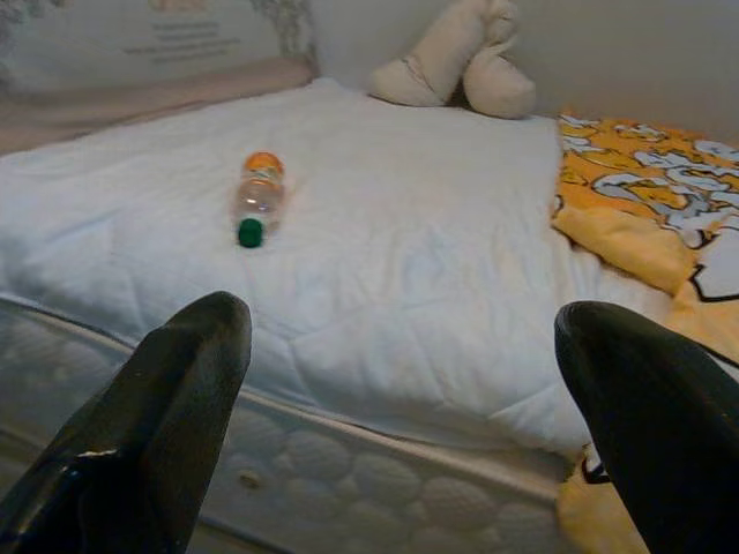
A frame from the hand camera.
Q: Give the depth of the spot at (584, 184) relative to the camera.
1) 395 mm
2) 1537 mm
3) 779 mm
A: 3) 779 mm
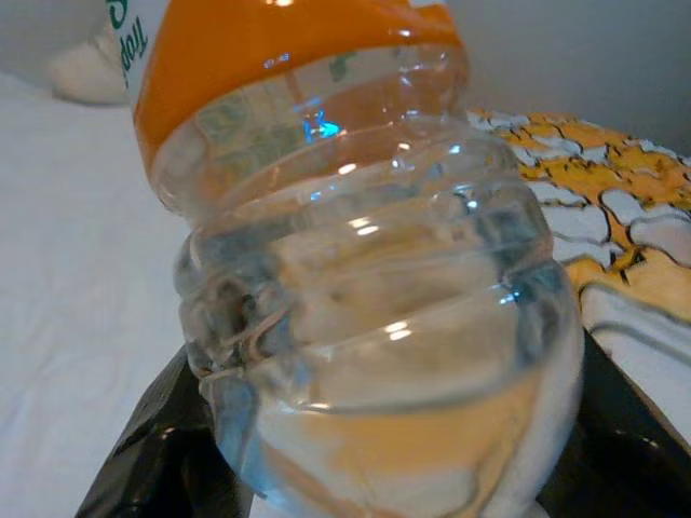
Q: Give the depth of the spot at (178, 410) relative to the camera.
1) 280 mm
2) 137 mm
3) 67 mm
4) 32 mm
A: 3) 67 mm
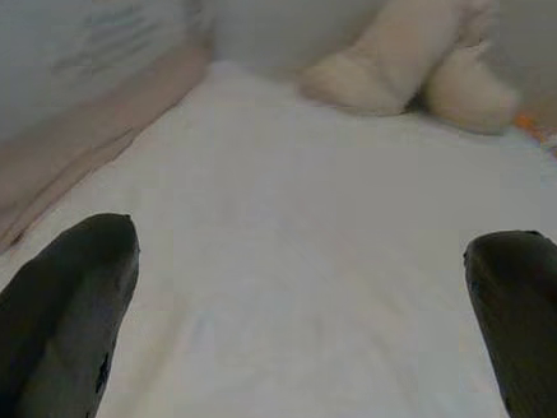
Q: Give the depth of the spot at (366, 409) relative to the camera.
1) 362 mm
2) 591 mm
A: 1) 362 mm
